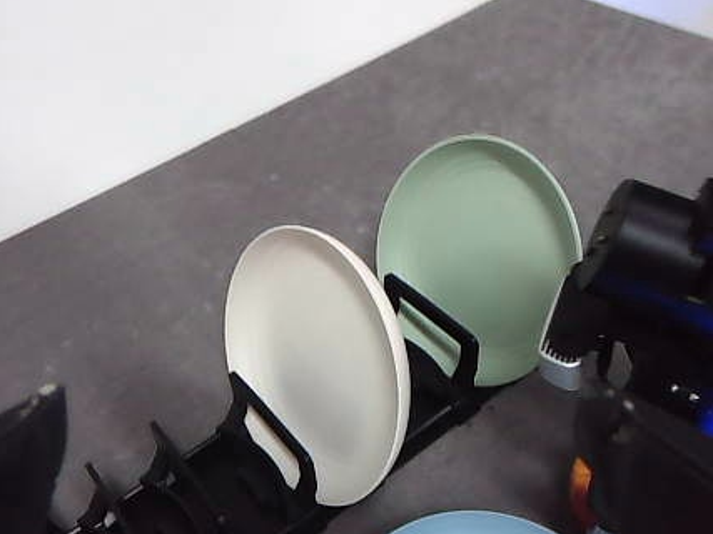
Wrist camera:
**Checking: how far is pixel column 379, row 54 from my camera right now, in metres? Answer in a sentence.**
The z-distance from the camera to pixel column 379, row 54 is 1.077 m.

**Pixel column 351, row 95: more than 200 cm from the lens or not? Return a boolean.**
false

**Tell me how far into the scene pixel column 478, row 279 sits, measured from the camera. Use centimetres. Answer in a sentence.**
Along the camera's viewing axis, pixel column 478, row 279 is 61.7 cm out.

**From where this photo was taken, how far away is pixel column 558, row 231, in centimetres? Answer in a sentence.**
Pixel column 558, row 231 lies at roughly 56.6 cm from the camera.

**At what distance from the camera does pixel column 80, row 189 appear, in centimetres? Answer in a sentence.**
Seen from the camera, pixel column 80, row 189 lies at a depth of 88.4 cm.

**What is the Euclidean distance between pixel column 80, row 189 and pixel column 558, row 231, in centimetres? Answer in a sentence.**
Measured point to point, pixel column 80, row 189 and pixel column 558, row 231 are 57.5 cm apart.

